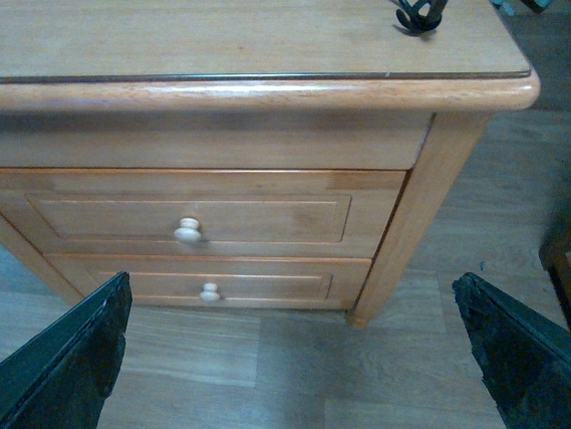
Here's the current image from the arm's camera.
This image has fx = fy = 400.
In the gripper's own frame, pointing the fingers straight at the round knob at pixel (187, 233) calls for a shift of 6.8 cm left and 14.3 cm down.
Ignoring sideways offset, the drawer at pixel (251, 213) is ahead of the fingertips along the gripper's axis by 23.0 cm.
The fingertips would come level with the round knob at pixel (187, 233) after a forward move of 21.8 cm.
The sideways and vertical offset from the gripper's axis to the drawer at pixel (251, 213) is 1.1 cm left and 12.9 cm down.
